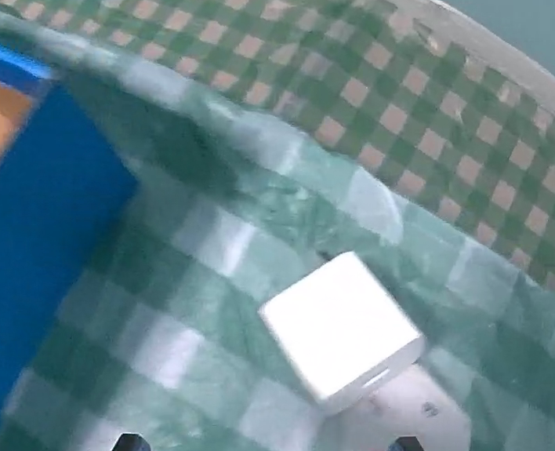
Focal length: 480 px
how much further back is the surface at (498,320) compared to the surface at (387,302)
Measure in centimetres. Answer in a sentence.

The offset in depth of the surface at (498,320) relative to the surface at (387,302) is 3.8 centimeters.

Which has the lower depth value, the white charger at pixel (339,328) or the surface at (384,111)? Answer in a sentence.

Weighing the white charger at pixel (339,328) against the surface at (384,111) for camera distance, the nearer is the white charger at pixel (339,328).

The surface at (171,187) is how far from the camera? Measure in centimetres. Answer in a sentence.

Along the camera's viewing axis, the surface at (171,187) is 23.7 centimeters out.

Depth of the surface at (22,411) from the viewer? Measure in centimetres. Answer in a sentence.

The distance between the lens and the surface at (22,411) is 20.8 centimeters.

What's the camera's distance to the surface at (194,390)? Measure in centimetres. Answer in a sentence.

The scene depth at the surface at (194,390) is 21.5 centimeters.

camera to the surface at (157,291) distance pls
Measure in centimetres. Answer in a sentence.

Relative to the camera, the surface at (157,291) sits at a depth of 22.5 centimeters.

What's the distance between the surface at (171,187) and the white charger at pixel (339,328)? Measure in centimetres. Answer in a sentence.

From the surface at (171,187) to the white charger at pixel (339,328) it is 11.0 centimeters.

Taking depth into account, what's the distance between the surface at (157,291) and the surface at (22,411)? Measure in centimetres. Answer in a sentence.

As the crow flies, the surface at (157,291) to the surface at (22,411) is 9.6 centimeters.

